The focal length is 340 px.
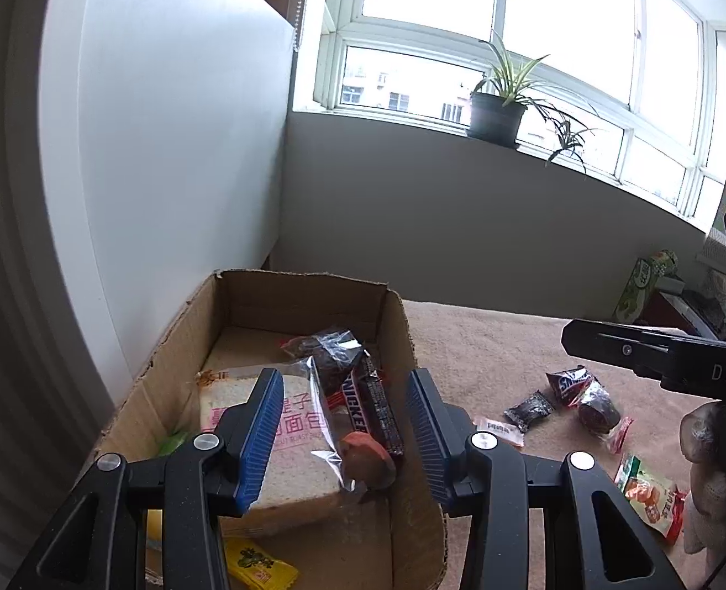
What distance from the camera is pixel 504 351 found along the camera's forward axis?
0.35m

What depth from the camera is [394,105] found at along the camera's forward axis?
1.34 metres

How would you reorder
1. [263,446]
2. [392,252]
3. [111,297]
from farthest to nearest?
[392,252] → [111,297] → [263,446]

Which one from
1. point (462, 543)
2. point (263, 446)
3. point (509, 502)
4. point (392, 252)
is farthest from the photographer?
point (392, 252)

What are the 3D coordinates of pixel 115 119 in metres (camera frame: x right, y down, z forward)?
(-0.172, -0.124, 0.168)

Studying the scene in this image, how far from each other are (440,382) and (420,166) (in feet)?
1.91

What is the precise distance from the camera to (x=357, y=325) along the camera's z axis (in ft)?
1.05

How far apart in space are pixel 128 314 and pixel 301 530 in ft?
0.70

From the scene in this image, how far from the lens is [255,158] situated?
533 mm

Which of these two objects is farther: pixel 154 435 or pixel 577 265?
pixel 577 265

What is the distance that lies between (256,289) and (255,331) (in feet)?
0.14

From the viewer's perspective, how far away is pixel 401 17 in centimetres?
111.2

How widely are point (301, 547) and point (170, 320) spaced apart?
0.863 feet

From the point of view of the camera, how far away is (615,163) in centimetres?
139.7

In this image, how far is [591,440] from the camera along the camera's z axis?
24.4 cm

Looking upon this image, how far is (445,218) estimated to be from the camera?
31.54 inches

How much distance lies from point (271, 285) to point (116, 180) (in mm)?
165

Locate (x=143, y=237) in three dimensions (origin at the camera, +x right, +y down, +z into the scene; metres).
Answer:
(-0.188, -0.049, 0.246)

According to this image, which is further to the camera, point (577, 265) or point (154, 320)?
point (577, 265)

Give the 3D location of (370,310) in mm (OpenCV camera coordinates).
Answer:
(7, 15, 315)

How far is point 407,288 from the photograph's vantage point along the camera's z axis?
89.9 centimetres

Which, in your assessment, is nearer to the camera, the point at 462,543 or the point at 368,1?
the point at 462,543

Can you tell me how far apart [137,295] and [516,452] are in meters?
0.29
